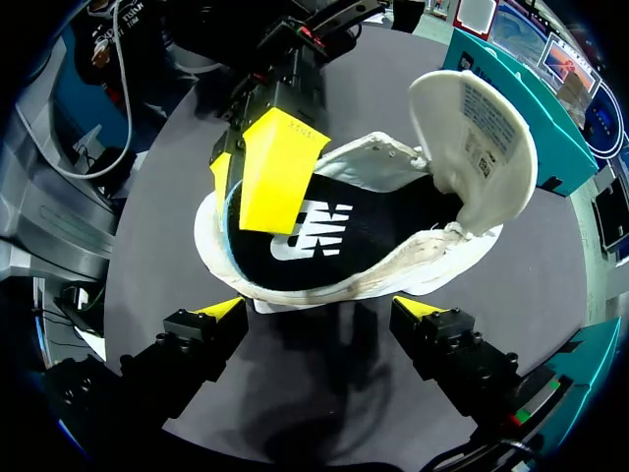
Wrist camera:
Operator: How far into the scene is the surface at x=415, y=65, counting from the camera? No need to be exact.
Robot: ~0.35 metres.
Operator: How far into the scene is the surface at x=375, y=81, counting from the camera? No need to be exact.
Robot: ~0.31 metres.
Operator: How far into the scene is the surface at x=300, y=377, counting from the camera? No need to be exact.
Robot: ~0.16 metres.
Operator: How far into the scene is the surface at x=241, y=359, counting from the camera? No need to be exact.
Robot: ~0.16 metres.
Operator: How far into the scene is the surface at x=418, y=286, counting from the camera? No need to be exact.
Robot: ~0.16 metres.
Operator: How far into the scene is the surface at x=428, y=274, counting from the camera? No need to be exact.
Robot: ~0.14 metres.
